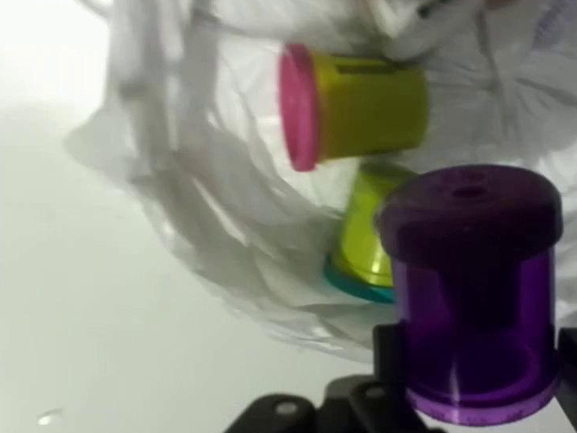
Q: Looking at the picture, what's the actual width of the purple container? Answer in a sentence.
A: It measures about 41 millimetres.
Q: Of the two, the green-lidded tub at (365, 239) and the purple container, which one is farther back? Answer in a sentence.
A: The green-lidded tub is further.
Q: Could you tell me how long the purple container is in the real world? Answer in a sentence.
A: It measures roughly 72 millimetres.
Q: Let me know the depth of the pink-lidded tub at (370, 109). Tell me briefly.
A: 229 millimetres.
